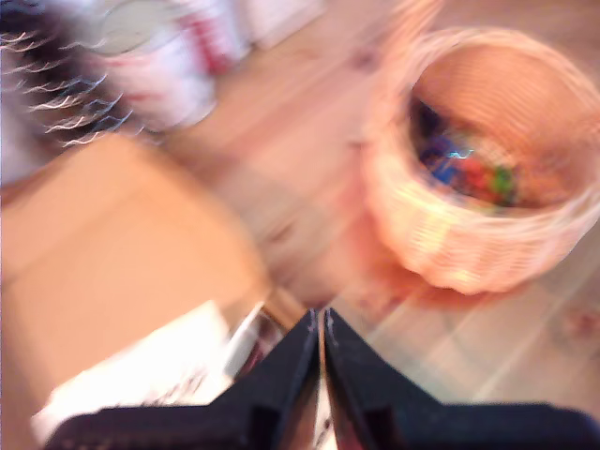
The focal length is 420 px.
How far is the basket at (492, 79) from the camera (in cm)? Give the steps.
Real size ≈ 23.5 cm
Opposite edges: (454, 287), (516, 31)
Size in the image = √((516 − 454)² + (287 − 31)²) = 263 px
Depth = focal length × real size ÷ size in the image = 420 × 23.5 ÷ 263 = 37.5 cm
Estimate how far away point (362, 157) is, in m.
0.482
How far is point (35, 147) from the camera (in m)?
0.474
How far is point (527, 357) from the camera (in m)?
0.359
